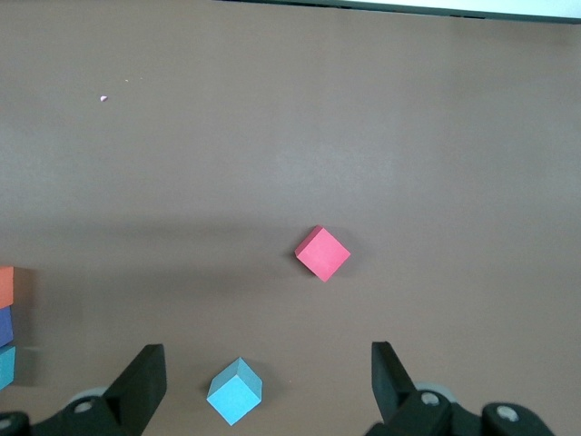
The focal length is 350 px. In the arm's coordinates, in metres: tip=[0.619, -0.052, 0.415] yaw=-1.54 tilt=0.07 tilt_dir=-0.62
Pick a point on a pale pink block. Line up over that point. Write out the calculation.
Pale pink block: pixel (321, 253)
Spot straight below the gripper: (272, 241)
Offset right in the image ≈ 0.073 m
Offset up in the image ≈ -0.013 m
Image right, in the arm's axes = (cos(yaw), sin(yaw)) = (cos(-1.54), sin(-1.54)) = (0.031, -1.000)
Image up, in the arm's axes = (-sin(yaw), cos(yaw)) = (1.000, 0.031)
Move = offset right × image right + offset up × image up = 0.073 × (0.031, -1.000) + (-0.013) × (1.000, 0.031) = (-0.011, -0.073) m
Target = tip + move = (0.619, -0.052) + (-0.011, -0.073) = (0.608, -0.125) m
Distance to move = √((-0.011)² + (-0.073)²) = 0.074 m
Lined up to begin with (within 0.02 m)? 0.074 ≥ 0.02, so no
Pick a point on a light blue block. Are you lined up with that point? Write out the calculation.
Light blue block: pixel (234, 394)
Spot straight below the gripper: (272, 241)
Offset right in the image ≈ -0.061 m
Offset up in the image ≈ -0.229 m
Image right, in the arm's axes = (cos(yaw), sin(yaw)) = (cos(-1.54), sin(-1.54)) = (0.031, -1.000)
Image up, in the arm's axes = (-sin(yaw), cos(yaw)) = (1.000, 0.031)
Move = offset right × image right + offset up × image up = -0.061 × (0.031, -1.000) + (-0.229) × (1.000, 0.031) = (-0.231, 0.054) m
Target = tip + move = (0.619, -0.052) + (-0.231, 0.054) = (0.388, 0.002) m
Distance to move = √((-0.231)² + 0.054²) = 0.237 m
Lined up (within 0.02 m)? 0.237 ≥ 0.02, so no
